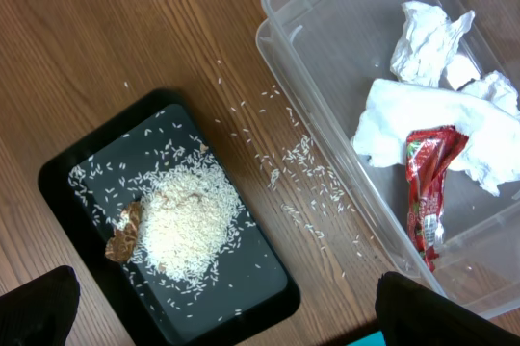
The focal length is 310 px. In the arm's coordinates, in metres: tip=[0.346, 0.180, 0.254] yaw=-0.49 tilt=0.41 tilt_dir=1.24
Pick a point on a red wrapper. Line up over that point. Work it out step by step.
Red wrapper: at (436, 144)
Where the gripper would land: (244, 191)
Offset right in the picture ≈ 0.184 m
Offset up in the picture ≈ 0.053 m
Picture right, in the arm's axes = (cos(yaw), sin(yaw)) = (cos(-0.49), sin(-0.49)) = (0.882, -0.471)
Picture up, in the arm's axes = (-sin(yaw), cos(yaw)) = (0.471, 0.882)
Move = offset right · picture right + offset up · picture up = 0.184 · (0.882, -0.471) + 0.053 · (0.471, 0.882) = (0.187, -0.040) m
Target = tip + move = (0.346, 0.180) + (0.187, -0.040) = (0.533, 0.140) m
Distance to move = √(0.187² + (-0.040)²) = 0.191 m
Lined up before moving (within 0.02 m)? 0.191 ≥ 0.02, so no
